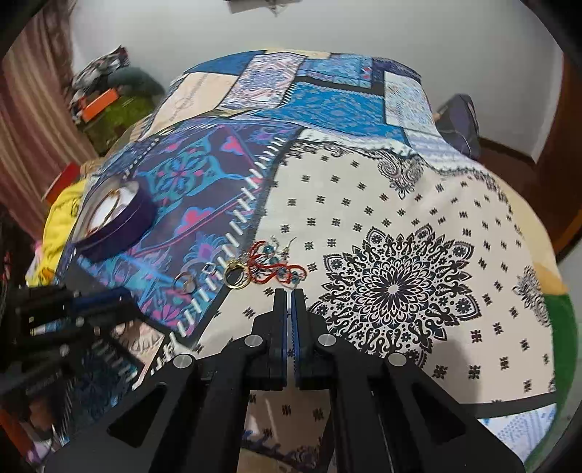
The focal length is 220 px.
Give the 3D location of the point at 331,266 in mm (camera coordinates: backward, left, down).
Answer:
(-153, -33, 18)

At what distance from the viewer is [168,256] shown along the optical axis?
17.4 centimetres

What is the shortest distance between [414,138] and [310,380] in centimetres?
39.2

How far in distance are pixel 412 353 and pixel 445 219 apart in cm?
9.2

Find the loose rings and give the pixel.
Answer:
(236, 276)

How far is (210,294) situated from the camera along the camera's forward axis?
0.151 m

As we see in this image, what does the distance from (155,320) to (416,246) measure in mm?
190

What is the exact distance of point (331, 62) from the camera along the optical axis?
47.1cm

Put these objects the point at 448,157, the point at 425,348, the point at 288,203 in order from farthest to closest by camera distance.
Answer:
1. the point at 448,157
2. the point at 288,203
3. the point at 425,348

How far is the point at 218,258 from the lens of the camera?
0.170 metres

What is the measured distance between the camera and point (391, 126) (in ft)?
1.133

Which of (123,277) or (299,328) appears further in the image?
(123,277)

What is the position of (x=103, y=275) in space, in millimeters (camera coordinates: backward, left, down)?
(-162, 172, 33)

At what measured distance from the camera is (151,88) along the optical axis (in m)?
1.164

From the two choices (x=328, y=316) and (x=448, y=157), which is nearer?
(x=328, y=316)

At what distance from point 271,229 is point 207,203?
0.064 meters

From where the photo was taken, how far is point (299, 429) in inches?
3.32

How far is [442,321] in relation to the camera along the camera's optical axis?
0.082m
